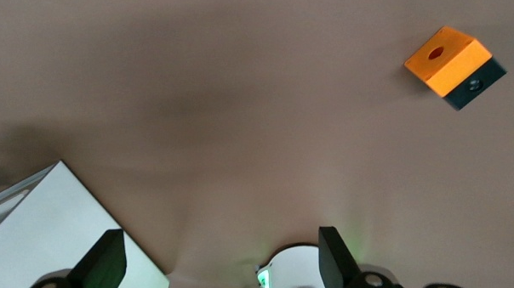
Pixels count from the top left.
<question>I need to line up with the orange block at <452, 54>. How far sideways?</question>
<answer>right by 268 mm</answer>
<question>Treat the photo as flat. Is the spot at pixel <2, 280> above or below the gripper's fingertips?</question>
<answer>below</answer>
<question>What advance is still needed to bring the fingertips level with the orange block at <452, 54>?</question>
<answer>246 mm</answer>
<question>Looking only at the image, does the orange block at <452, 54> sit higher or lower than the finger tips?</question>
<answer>higher</answer>
